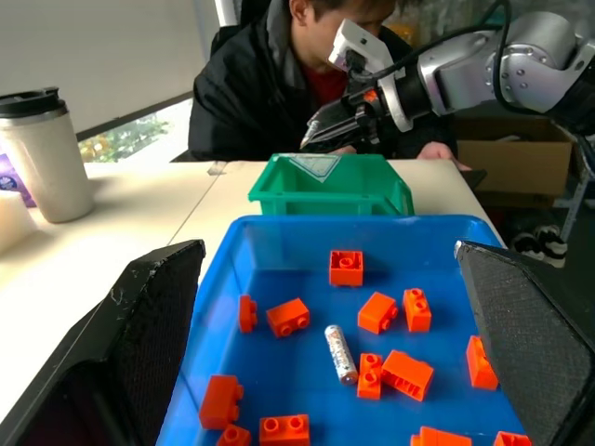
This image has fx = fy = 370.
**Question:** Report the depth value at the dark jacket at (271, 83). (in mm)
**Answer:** approximately 742 millimetres

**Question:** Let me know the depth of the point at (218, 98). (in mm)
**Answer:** approximately 725 millimetres

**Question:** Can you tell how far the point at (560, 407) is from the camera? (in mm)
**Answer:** approximately 60 millimetres

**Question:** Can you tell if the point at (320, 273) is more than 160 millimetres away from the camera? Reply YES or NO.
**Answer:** YES

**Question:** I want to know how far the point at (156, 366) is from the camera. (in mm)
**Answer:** approximately 69 millimetres

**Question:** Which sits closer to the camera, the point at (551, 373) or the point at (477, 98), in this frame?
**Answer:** the point at (551, 373)

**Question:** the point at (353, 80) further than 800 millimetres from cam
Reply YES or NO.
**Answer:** NO

